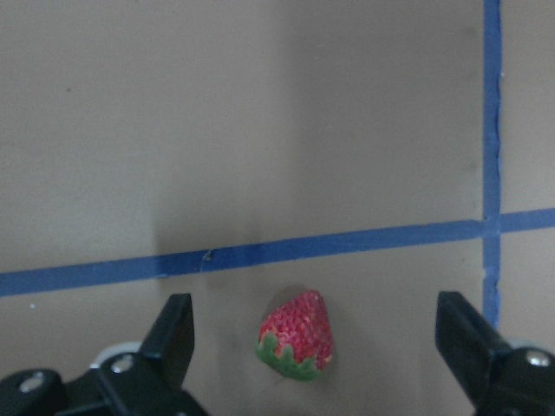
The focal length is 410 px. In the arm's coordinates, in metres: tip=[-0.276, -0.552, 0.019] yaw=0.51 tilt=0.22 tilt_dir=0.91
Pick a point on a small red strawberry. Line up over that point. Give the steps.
Small red strawberry: pixel (296, 334)
Spot straight below the gripper: (302, 289)
Offset right in the picture ≈ -0.006 m
Offset up in the picture ≈ -0.011 m
Picture right, in the arm's axes = (cos(yaw), sin(yaw)) = (cos(0.51), sin(0.51)) = (0.873, 0.488)
Picture up, in the arm's axes = (-sin(yaw), cos(yaw)) = (-0.488, 0.873)
Move = offset right · picture right + offset up · picture up = -0.006 · (0.873, 0.488) + (-0.011) · (-0.488, 0.873) = (0.000, -0.013) m
Goal = tip + move = (-0.276, -0.552) + (0.000, -0.013) = (-0.276, -0.565) m
Distance to move = √(0.000² + (-0.013)²) = 0.013 m
Lined up before the move (within 0.02 m)? 0.013 < 0.02, so yes
